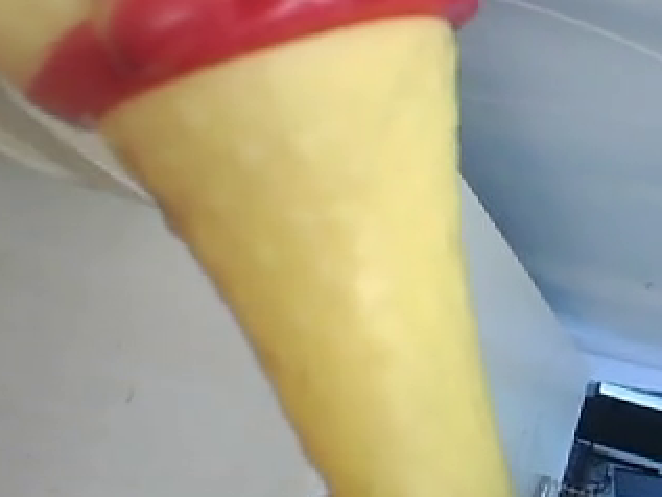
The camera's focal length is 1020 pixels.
Along the camera's viewing axis, the spot at column 404, row 99 is four inches out.
From the lens, the spot at column 151, row 416 is about twenty-four inches away.
Looking at the spot at column 579, row 13 and the spot at column 577, row 322, the one further back is the spot at column 577, row 322.
